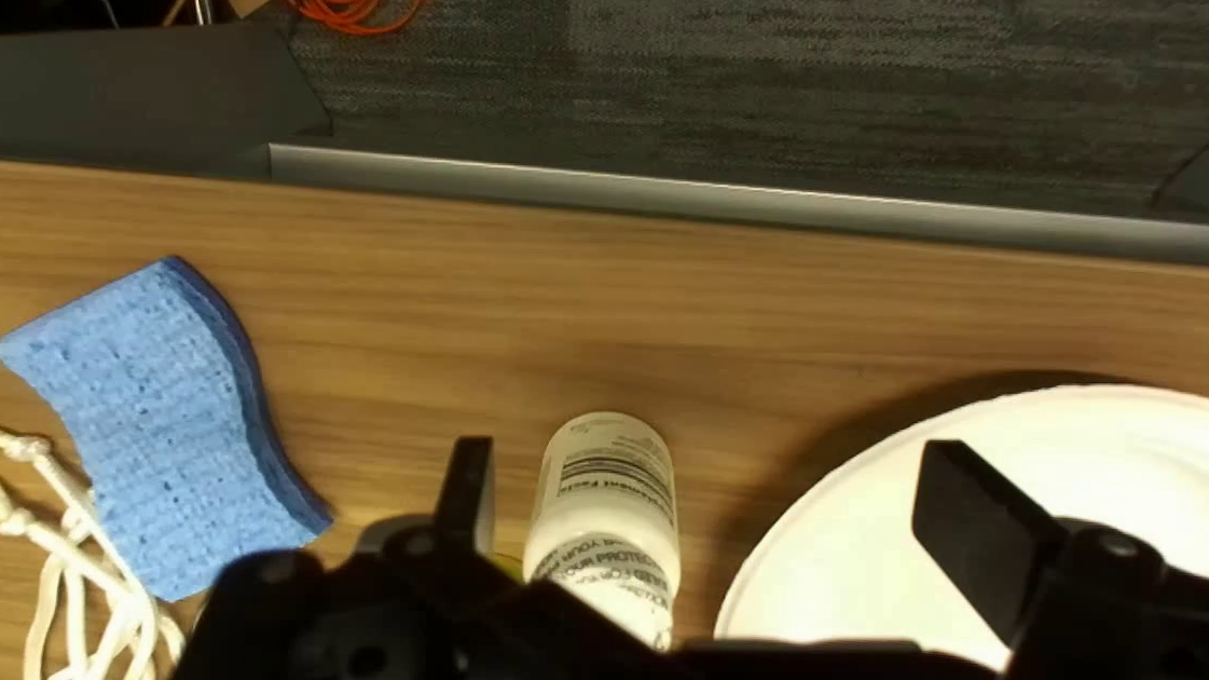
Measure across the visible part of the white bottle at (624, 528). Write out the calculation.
Actual span ≈ 4.1 cm
Opposite edges: (532, 515), (678, 536)
Span in the image = √((678 - 532)² + (536 - 515)²) = 148 px
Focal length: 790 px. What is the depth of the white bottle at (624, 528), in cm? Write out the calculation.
Distance from the camera = focal length · actual span / span in the image = 790 · 4.1 / 148 = 21.9 cm
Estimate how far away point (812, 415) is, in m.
0.270
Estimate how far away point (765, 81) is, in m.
1.241
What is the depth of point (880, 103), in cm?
123.5
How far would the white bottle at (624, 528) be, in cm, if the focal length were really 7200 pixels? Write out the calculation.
Distance from the camera = focal length · actual span / span in the image = 7200 · 4.1 / 148 = 199.5 cm
